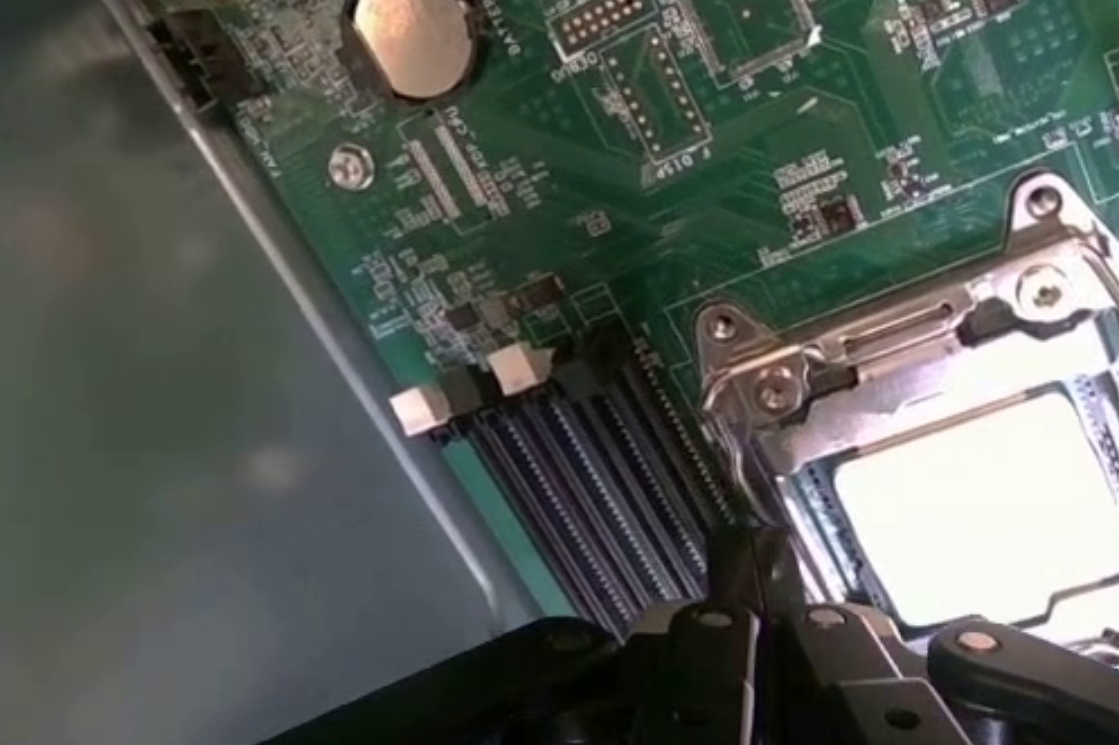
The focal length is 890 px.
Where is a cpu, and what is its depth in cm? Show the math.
Location: (989, 507)
Edge pixels: (868, 564), (1108, 478)
Size in the image = √((1108 − 868)² + (564 − 478)²) = 255 px
True size ≈ 4.3 cm
Depth = focal length × true size ÷ size in the image = 890 × 4.3 ÷ 255 = 15.0 cm
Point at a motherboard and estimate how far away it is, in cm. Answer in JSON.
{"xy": [908, 70], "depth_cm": 13.5}
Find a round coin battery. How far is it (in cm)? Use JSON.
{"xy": [410, 34], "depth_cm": 13.9}
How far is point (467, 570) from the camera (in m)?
0.172
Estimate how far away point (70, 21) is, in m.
0.134
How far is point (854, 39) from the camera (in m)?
0.135
